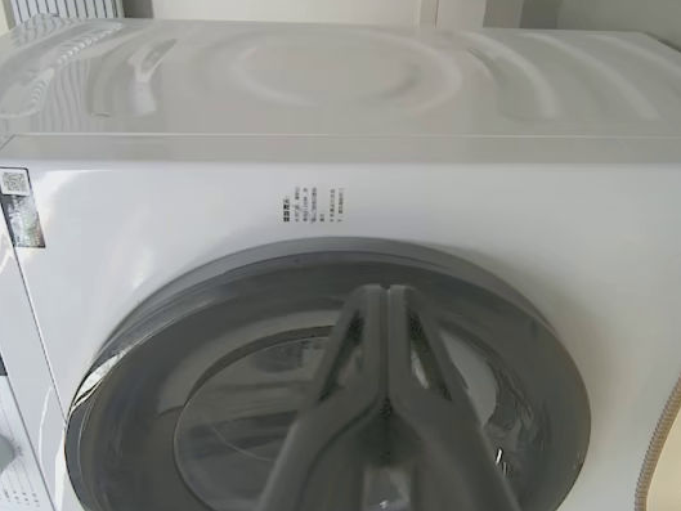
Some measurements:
(1) How far off is the spot at column 666, row 143 from the spot at column 259, row 62 (cm)? Round it. Use a full sentence.
Solution: The segment joining the spot at column 259, row 62 and the spot at column 666, row 143 has a length of 37 cm.
(2) Any idea how far the spot at column 600, row 427 is from the spot at column 5, row 48 (cm)? Round it. Use a full sentence.
Solution: As the crow flies, the spot at column 600, row 427 to the spot at column 5, row 48 is 70 cm.
(3) Checking: how far is the spot at column 597, row 397 from the spot at column 117, row 102 (cm)? Round it. Reply in plain English.
Solution: Straight-line distance, the spot at column 597, row 397 to the spot at column 117, row 102: 49 cm.
(4) Depth reading at the spot at column 5, row 48 (cm)? Round it. Use a full sentence.
Solution: Measured from the camera, the spot at column 5, row 48 is 64 cm away.
(5) Looking at this photo, is the spot at column 489, row 23 or the spot at column 666, row 143 farther from where the picture was taken? Use a full sentence.
Solution: Of the spot at column 489, row 23 and the spot at column 666, row 143, the more remote from the camera is the spot at column 489, row 23.
(6) How much distance separates the camera from the spot at column 117, row 102 (cm)? Round it. Use a full sentence.
Solution: Measured from the camera, the spot at column 117, row 102 is 51 cm away.
(7) What's the distance from my viewpoint to the spot at column 600, row 427 (cm)? Round it. Use a full sentence.
Solution: The camera sees the spot at column 600, row 427 at a depth of 60 cm.
(8) Tell me the distance from the viewpoint to the spot at column 259, row 62. Use cm. Round it. Use a full sentence.
Solution: The depth of the spot at column 259, row 62 is 61 cm.
